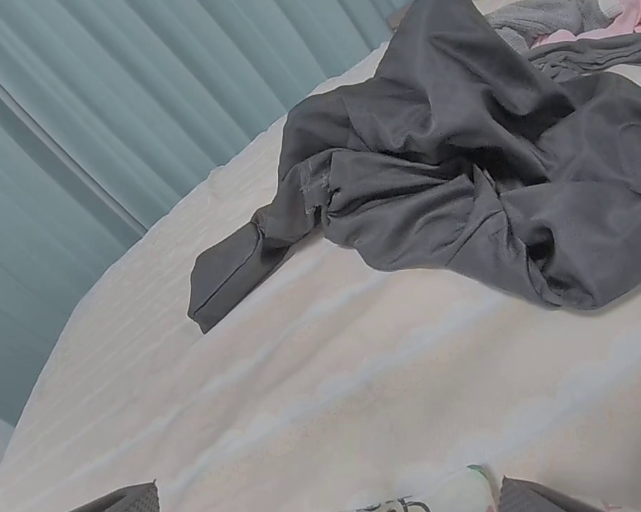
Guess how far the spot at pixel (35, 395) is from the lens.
766 mm
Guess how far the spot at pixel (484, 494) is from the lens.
115 mm
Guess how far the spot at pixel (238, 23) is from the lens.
1240 mm
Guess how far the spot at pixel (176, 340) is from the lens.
412 mm
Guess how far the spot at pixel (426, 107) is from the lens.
238 mm
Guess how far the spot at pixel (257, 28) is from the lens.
1264 mm
